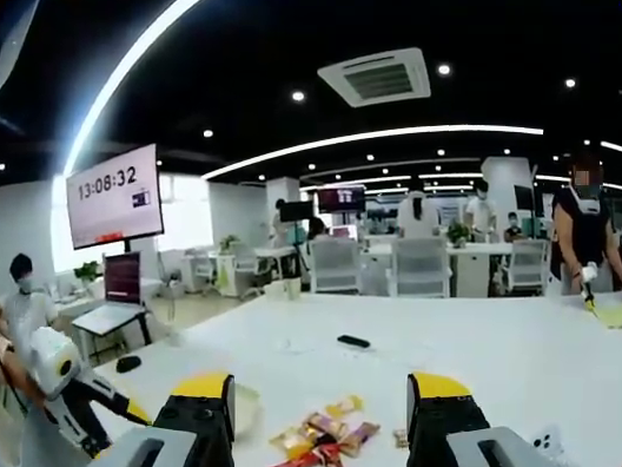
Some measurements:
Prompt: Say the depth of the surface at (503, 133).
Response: I'd say 354.1 centimetres.

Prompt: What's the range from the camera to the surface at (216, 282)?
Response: Close to 430.4 centimetres.

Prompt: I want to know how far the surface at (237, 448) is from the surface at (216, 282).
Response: Straight line: 434.0 centimetres.

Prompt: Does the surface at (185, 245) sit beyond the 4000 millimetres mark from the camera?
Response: yes

